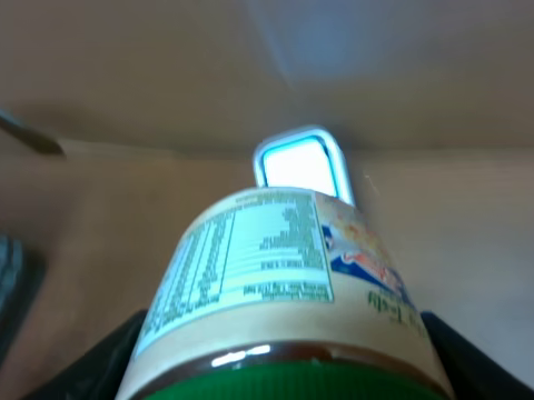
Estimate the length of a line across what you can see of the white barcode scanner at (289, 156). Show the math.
Physical size ≈ 9.7 cm
Opposite edges: (256, 150), (346, 167)
Apparent size = √((346 - 256)² + (167 - 150)²) = 92 px
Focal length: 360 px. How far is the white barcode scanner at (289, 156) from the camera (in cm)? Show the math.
Distance = focal length × physical size / apparent size = 360 × 9.7 / 92 = 38.0 cm
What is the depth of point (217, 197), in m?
0.491
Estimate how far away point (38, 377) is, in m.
0.462
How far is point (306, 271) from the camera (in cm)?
7.4
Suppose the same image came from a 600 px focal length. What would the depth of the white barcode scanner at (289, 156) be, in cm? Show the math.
Distance = focal length × physical size / apparent size = 600 × 9.7 / 92 = 63.3 cm
